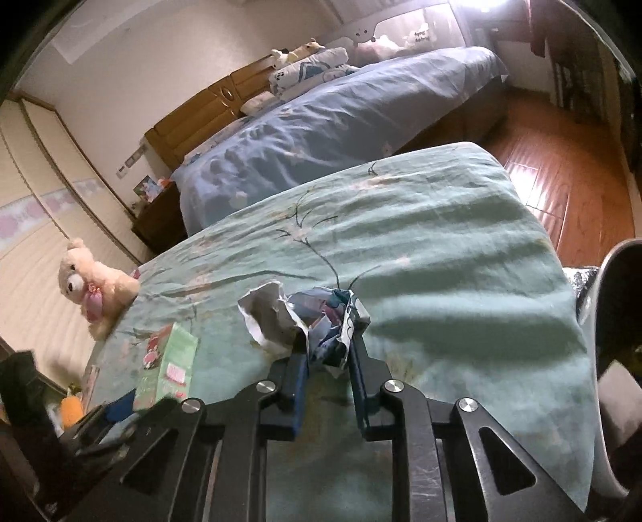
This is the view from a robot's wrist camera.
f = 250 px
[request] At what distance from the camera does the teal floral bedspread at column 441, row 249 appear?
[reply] 0.145 meters
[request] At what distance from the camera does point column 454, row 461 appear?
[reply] 0.052 meters
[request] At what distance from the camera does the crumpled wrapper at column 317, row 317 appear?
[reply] 0.117 meters
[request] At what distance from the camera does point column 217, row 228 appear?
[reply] 0.357 meters
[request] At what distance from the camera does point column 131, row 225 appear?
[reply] 1.739 meters
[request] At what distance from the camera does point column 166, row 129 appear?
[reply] 1.665 meters
